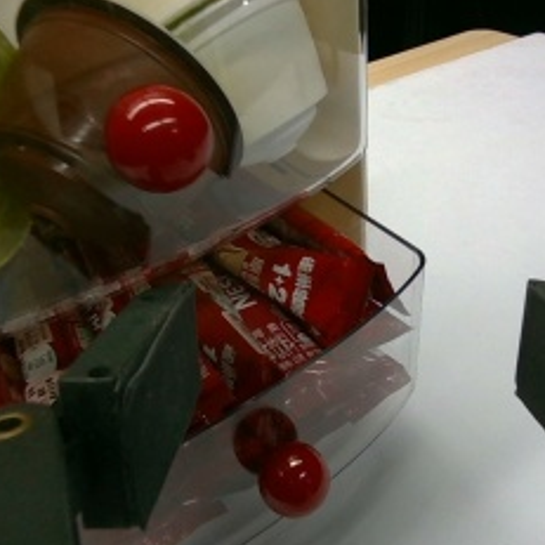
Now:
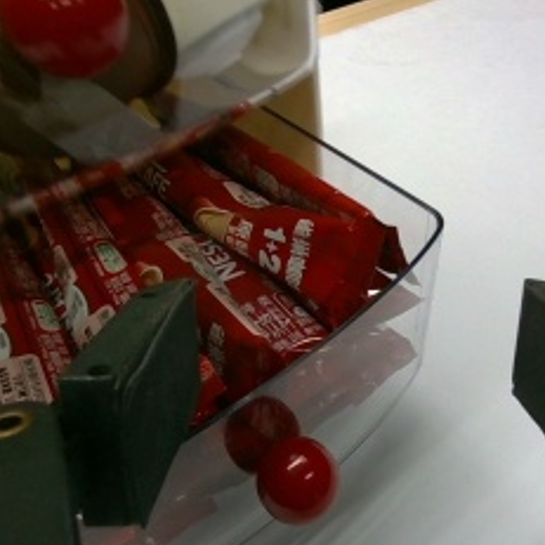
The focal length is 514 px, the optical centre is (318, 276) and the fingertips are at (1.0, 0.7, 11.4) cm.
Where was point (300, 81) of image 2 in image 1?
[351, 167]
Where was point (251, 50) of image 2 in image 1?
[305, 139]
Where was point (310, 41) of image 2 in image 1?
[361, 131]
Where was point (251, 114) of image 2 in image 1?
[306, 199]
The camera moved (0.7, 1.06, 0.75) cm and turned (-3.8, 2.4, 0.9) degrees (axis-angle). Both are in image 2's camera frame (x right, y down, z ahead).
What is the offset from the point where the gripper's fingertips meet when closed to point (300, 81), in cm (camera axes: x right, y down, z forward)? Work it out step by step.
Match in image 1: (351, 167)
Lens distortion: small
Corrected for the turn = (351, 167) rotated by (3.8, -2.4, -0.9) degrees = (328, 131)
Disparity in y = 131 − 81 = 50 px
Pixels from centre = 131 − 276 = -145 px
Depth = (focal length × move down − pixels from centre × move ahead) ÷ disparity = (514 × 1.06 − (-145) × 0.75) ÷ 50 = (544.84 − (-108.75)) ÷ 50 = 653.59 ÷ 50 = 13.1 cm
Right of the camera = (x − centre x) × depth ÷ focal length = (300 − 318) × 13.1 ÷ 514 = -0.5 cm
Down from the camera = (y − centre y) × depth ÷ focal length = (81 − 276) × 13.1 ÷ 514 = -5.0 cm
Offset = (right, down, depth) − fingertips = (-0.5, -5.0, 13.1) − (1.0, 0.7, 11.4) = (-1.5, -5.7, 1.7) cm
Would the fingertips close on that exact spot? no
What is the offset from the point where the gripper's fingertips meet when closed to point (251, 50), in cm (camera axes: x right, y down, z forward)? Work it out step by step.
Match in image 1: (305, 139)
Lens distortion: small
Corrected for the turn = (305, 139) rotated by (3.8, -2.4, -0.9) degrees = (280, 102)
Disparity in y = 102 − 50 = 52 px
Pixels from centre = 102 − 276 = -174 px
Depth = (focal length × move down − pixels from centre × move ahead) ÷ disparity = (514 × 1.06 − (-174) × 0.75) ÷ 52 = (544.84 − (-130.5)) ÷ 52 = 675.34 ÷ 52 = 13.0 cm
Right of the camera = (x − centre x) × depth ÷ focal length = (251 − 318) × 13.0 ÷ 514 = -1.7 cm
Down from the camera = (y − centre y) × depth ÷ focal length = (50 − 276) × 13.0 ÷ 514 = -5.7 cm
Offset = (right, down, depth) − fingertips = (-1.7, -5.7, 13.0) − (1.0, 0.7, 11.4) = (-2.7, -6.4, 1.6) cm
Would the fingertips close on that exact spot? no
